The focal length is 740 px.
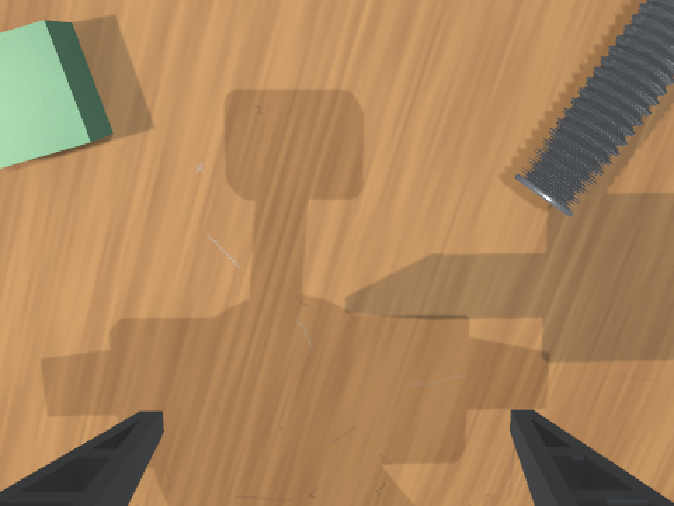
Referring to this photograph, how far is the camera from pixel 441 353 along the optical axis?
0.24m

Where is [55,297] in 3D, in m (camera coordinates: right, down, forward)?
(-0.086, 0.014, 0.232)

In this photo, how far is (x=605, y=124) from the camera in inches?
7.55

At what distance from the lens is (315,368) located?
0.24 meters

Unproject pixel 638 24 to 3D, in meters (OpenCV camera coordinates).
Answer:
(0.077, -0.059, 0.187)

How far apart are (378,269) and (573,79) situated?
8.0 cm

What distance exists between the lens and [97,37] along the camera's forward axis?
0.21m

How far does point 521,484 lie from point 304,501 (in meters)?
0.07

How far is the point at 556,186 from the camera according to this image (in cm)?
19.6

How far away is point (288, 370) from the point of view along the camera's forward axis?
238 mm

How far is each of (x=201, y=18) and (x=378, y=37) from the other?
5.0cm

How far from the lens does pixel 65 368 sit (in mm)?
238

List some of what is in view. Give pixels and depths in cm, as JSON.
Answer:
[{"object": "bolt", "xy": [621, 94], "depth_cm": 18.7}, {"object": "block", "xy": [21, 94], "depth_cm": 19.6}]

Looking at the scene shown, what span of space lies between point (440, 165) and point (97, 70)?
0.10m

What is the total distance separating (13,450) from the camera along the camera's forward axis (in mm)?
246
